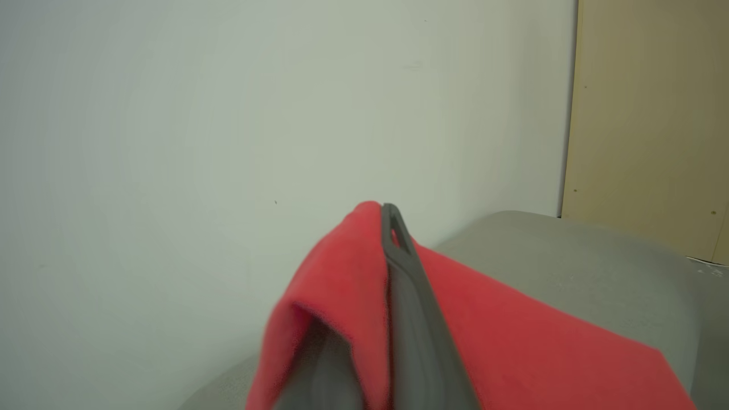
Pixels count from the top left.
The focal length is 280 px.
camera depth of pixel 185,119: 34.7 centimeters.
